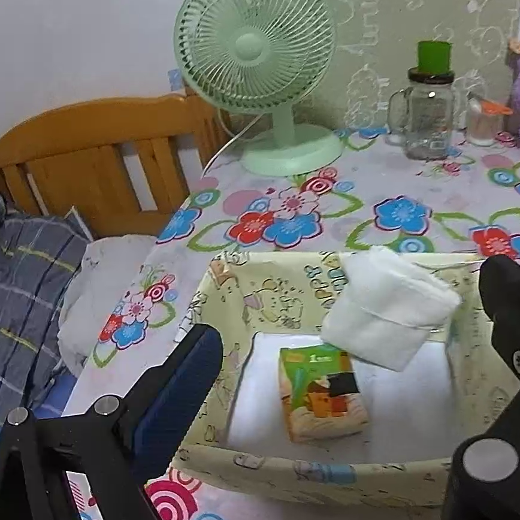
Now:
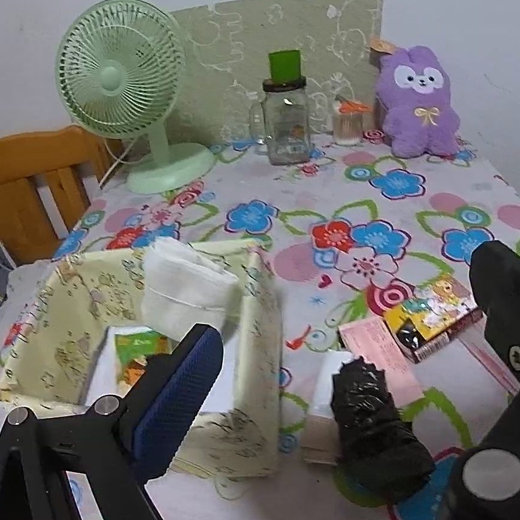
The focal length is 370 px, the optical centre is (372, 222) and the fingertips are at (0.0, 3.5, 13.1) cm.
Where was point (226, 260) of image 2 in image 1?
[439, 275]
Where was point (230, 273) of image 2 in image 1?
[453, 291]
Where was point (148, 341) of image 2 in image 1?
[328, 357]
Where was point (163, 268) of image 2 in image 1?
[379, 282]
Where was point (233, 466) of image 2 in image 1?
[432, 495]
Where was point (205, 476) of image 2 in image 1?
[400, 507]
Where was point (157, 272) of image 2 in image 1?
[369, 287]
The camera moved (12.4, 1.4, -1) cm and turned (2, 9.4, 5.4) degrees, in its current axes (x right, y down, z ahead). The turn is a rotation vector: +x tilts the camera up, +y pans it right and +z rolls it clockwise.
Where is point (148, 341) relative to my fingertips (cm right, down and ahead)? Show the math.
Same point in image 1: (328, 357)
Lens distortion: too large to triangulate
Estimated depth ~ 25.7 cm
Right of the camera ~ -18.8 cm
Down from the camera ~ 10.0 cm
From the fingertips = (right, down, depth) - fingertips = (-18.8, 10.0, 25.7) - (0.0, 3.5, 13.1) = (-18.8, 6.5, 12.6) cm
Is that point where the fingertips would close? no
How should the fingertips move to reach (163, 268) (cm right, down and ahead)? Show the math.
Same point in image 1: (379, 282)
Lens distortion: too large to triangulate
Estimated depth ~ 23.7 cm
Right of the camera ~ -15.2 cm
Down from the camera ~ 3.3 cm
From the fingertips = (right, down, depth) - fingertips = (-15.2, 3.3, 23.7) - (0.0, 3.5, 13.1) = (-15.2, -0.2, 10.6) cm
Is that point where the fingertips would close? no
